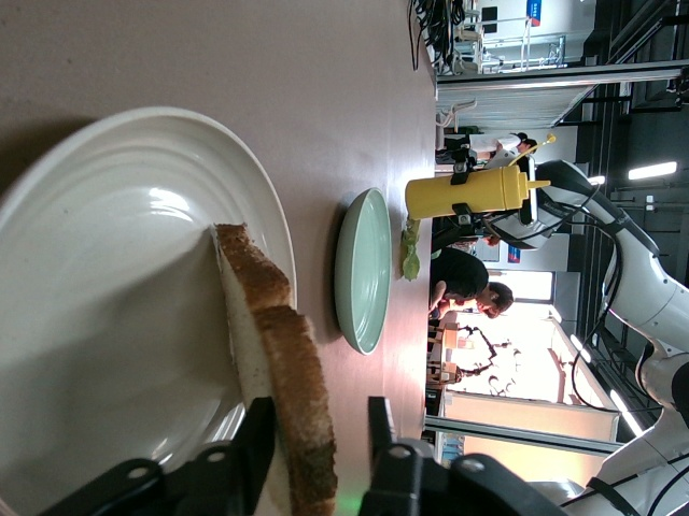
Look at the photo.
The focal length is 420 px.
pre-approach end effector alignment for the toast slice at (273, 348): left 15 mm, up 35 mm
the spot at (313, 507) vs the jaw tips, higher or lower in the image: lower
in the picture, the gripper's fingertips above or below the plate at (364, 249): below
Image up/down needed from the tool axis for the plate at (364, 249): up
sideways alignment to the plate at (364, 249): right 31 mm
